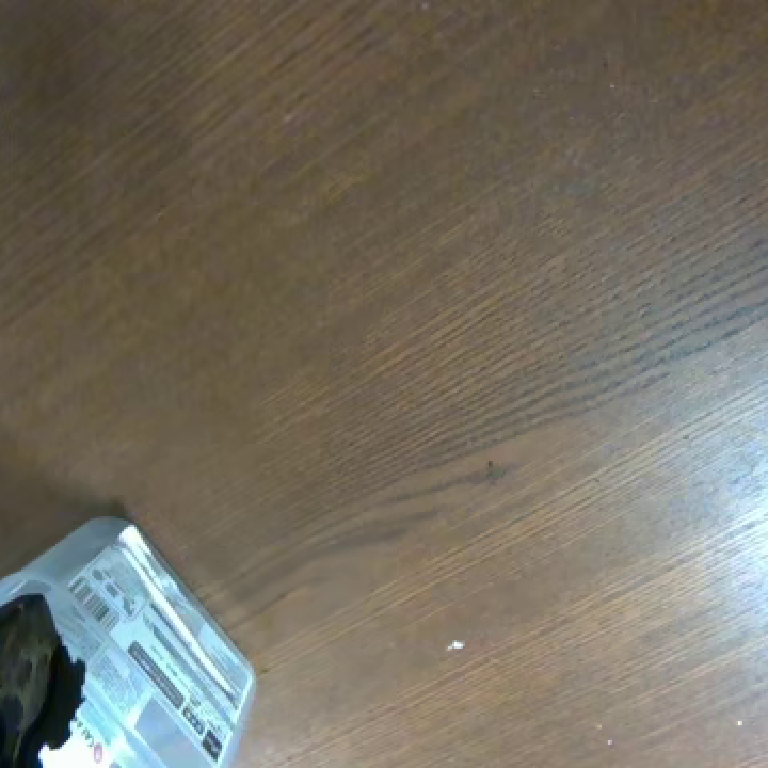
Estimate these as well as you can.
Left or right: where is the container at (163, 713) relative to the jaws?
=> Left!
Compute the up-down displacement of the container at (163, 713) from the gripper's pointing axis in the gripper frame.
=> 14.5 centimetres down in the wrist view.
how much further does the gripper need to advance to be level with the container at (163, 713)
=> 10.7 centimetres from the fingertips.
